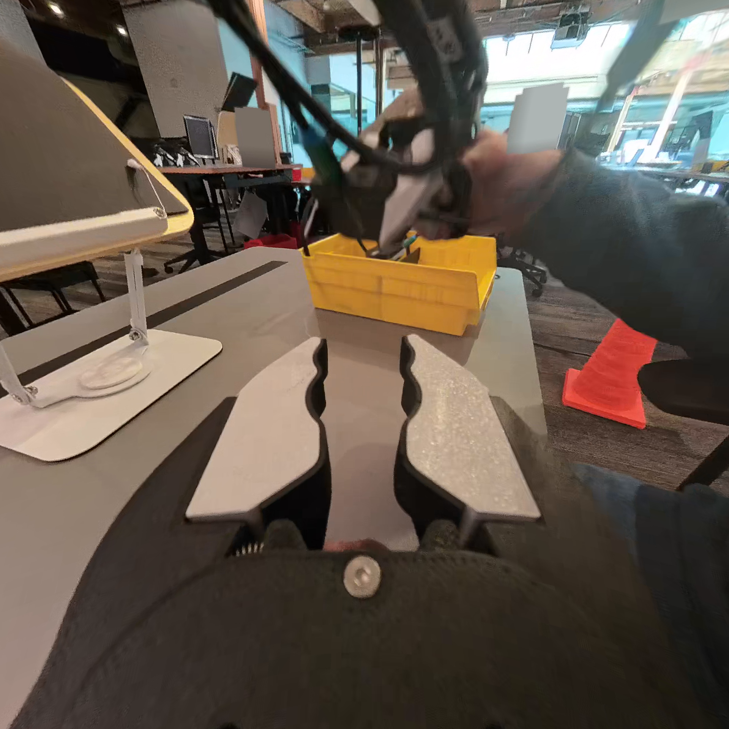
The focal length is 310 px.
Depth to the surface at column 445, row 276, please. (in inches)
16.2 inches

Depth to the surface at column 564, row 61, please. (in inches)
194.0 inches

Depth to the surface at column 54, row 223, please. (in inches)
10.8 inches

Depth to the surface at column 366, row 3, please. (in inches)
188.8 inches

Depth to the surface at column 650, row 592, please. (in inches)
8.0 inches

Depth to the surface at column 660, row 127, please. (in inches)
173.2 inches

